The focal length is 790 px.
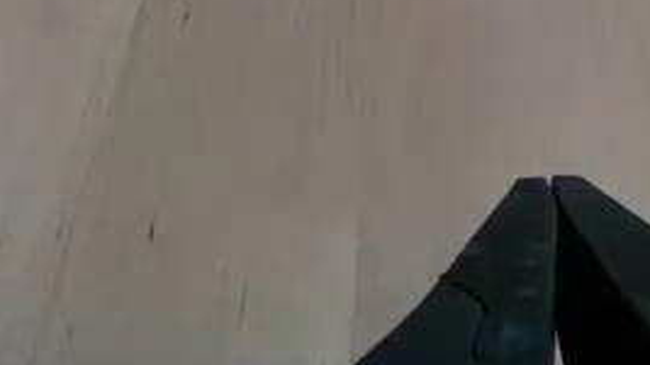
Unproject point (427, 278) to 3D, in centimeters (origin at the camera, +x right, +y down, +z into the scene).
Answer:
(1.7, 1.6, 13.2)

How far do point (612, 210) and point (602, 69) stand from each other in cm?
7.0

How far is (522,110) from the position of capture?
14.8 cm

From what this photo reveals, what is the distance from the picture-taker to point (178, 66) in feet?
0.511

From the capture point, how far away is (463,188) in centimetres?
14.0

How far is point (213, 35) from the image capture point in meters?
0.159

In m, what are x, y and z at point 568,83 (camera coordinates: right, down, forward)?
(0.049, -0.019, 0.150)

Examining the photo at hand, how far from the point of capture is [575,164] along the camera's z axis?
0.141 meters

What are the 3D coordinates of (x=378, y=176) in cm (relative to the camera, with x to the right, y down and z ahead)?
(1.0, -0.1, 14.2)

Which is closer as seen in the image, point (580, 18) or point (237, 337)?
point (237, 337)

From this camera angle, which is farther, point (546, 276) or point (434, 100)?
point (434, 100)

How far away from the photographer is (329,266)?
0.134 meters

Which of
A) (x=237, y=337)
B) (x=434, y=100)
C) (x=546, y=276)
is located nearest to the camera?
(x=546, y=276)

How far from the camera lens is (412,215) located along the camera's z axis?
0.453 feet

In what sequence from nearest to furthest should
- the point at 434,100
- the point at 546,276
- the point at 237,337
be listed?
the point at 546,276, the point at 237,337, the point at 434,100

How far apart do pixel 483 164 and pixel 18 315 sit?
3.11 inches

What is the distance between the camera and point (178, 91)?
0.153 meters

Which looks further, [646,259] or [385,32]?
[385,32]

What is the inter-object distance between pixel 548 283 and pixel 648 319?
1.1 centimetres

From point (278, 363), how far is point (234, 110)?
0.158 ft

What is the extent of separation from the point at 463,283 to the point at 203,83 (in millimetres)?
92

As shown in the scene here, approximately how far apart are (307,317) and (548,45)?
0.073 meters

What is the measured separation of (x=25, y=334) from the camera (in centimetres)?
13.2
